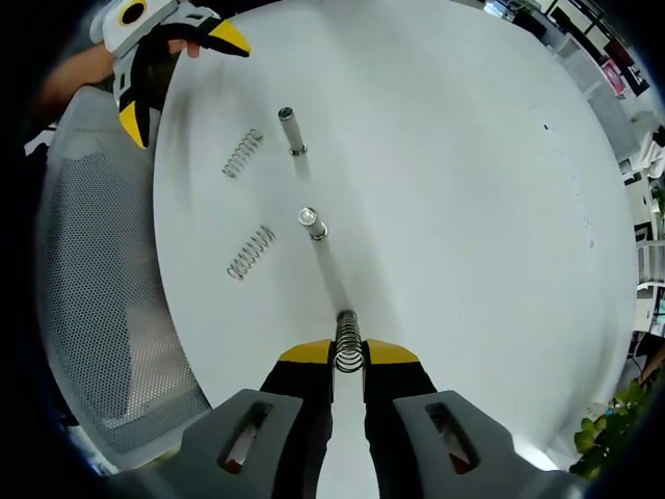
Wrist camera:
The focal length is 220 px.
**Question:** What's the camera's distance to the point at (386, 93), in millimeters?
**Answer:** 207 millimeters

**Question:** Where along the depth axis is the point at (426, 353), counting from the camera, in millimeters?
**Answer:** 174 millimeters

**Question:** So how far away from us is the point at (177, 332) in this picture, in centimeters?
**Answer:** 17.4 centimeters

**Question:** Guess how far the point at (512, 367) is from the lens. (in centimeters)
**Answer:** 17.0 centimeters

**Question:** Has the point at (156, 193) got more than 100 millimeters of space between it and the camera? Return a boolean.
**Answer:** true

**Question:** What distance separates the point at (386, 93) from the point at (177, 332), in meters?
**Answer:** 0.354 meters

